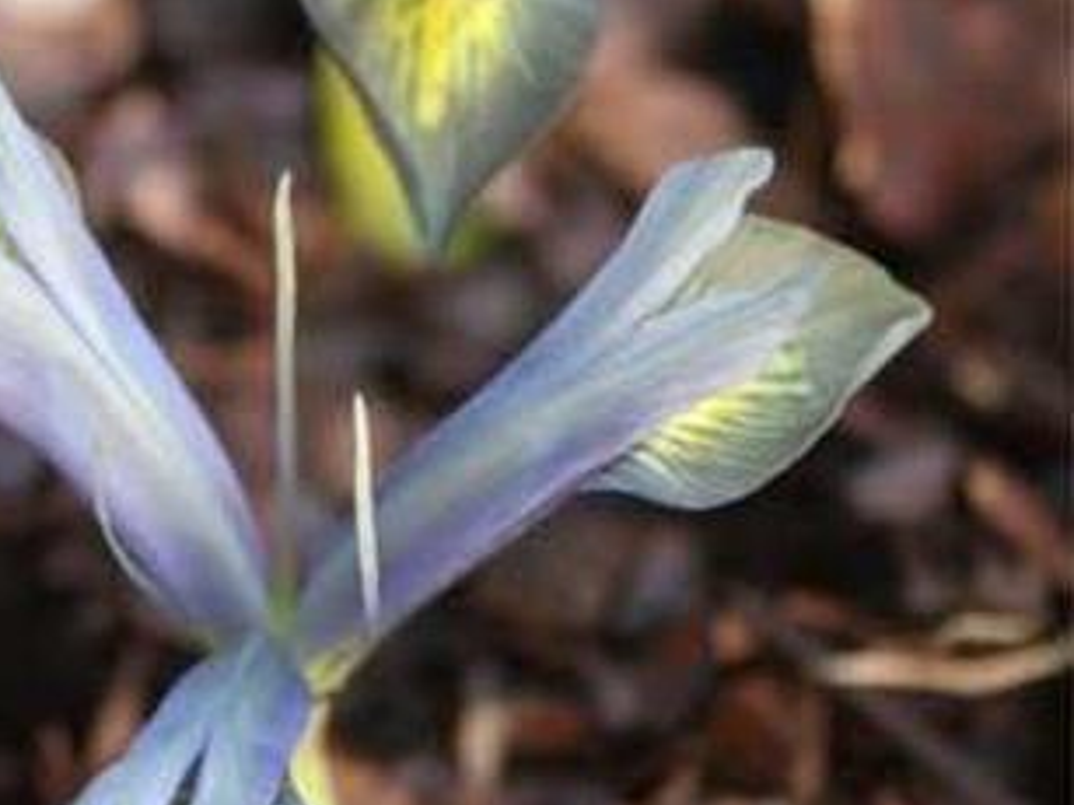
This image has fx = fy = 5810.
I want the one farther from the camera, the spot at pixel [918, 519] or the drooping petal at [634, 393]. Return JSON.

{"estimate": "spot at pixel [918, 519]"}

I want the one farther from the camera, the spot at pixel [505, 488] or the spot at pixel [634, 22]. Return JSON.

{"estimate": "spot at pixel [634, 22]"}

please estimate depth for the spot at pixel [159, 404]
[mm] Return JSON.

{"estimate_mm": 317}

how far apart the spot at pixel [159, 404] and the drooping petal at [634, 393]
[mm] Return JSON.

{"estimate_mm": 27}

Between the spot at pixel [634, 22] and the spot at pixel [918, 519], what's the distance, in mm? Return JSON.

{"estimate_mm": 52}

